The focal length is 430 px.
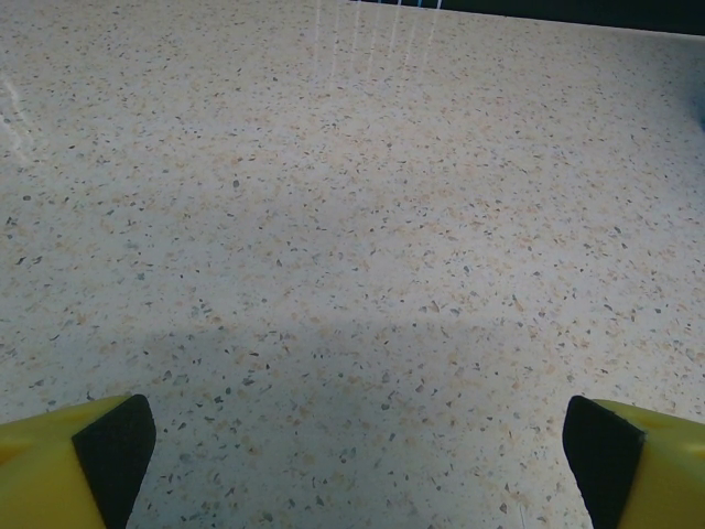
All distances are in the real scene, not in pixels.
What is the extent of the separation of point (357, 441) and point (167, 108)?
22.3 cm

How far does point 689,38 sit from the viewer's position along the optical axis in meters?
0.414

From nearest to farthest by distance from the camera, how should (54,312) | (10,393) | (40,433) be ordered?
1. (40,433)
2. (10,393)
3. (54,312)

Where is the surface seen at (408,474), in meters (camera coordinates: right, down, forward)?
(0.020, 0.074, 0.150)

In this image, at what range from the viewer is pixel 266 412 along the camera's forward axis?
0.158m

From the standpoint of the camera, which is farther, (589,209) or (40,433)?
(589,209)

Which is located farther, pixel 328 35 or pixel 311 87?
pixel 328 35

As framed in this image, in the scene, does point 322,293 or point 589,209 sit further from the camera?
point 589,209

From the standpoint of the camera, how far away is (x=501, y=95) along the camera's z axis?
31.2cm

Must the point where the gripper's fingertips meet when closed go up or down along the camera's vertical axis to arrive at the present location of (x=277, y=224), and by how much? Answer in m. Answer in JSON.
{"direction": "up", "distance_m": 0.054}

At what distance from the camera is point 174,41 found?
309mm

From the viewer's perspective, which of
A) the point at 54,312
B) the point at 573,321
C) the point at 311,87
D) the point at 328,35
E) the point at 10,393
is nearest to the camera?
the point at 10,393

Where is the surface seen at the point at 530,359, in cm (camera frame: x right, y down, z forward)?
(7.6, 4.1, 18.3)

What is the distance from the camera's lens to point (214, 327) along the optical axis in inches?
6.95

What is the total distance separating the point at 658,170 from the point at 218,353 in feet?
0.956

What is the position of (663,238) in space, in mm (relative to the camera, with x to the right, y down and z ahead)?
(175, -14, 238)

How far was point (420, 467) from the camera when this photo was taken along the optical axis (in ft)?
0.499

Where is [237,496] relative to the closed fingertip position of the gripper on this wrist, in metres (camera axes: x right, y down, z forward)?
(-0.039, 0.043, 0.048)

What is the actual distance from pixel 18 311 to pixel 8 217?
0.056m

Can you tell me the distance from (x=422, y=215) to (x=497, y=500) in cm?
13.5

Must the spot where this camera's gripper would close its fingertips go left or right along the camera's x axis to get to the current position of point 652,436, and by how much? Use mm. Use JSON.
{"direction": "right", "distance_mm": 49}

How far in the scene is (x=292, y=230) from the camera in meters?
0.212

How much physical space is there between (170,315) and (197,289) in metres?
0.016

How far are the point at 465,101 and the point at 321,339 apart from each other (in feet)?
0.693

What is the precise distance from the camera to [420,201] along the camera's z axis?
23.5 cm

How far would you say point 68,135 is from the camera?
23.8 centimetres

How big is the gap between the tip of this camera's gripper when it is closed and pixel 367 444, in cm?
7.0
